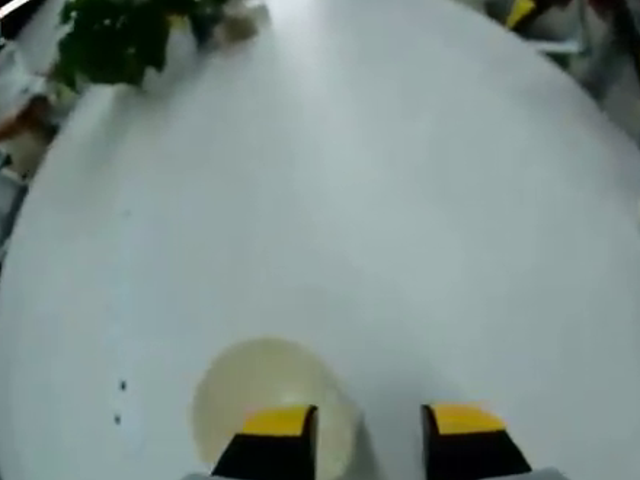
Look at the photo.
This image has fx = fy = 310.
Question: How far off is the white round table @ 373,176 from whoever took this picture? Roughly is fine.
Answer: 26 cm.

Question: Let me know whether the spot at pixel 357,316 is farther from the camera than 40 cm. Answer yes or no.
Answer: No.

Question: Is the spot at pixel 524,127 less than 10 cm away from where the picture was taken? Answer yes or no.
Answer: No.

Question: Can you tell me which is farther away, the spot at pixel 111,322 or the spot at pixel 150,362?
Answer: The spot at pixel 111,322.

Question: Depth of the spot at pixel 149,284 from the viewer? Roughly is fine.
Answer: 27 cm.

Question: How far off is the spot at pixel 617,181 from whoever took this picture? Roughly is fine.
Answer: 19 cm.

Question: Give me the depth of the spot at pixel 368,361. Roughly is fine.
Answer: 18 cm.

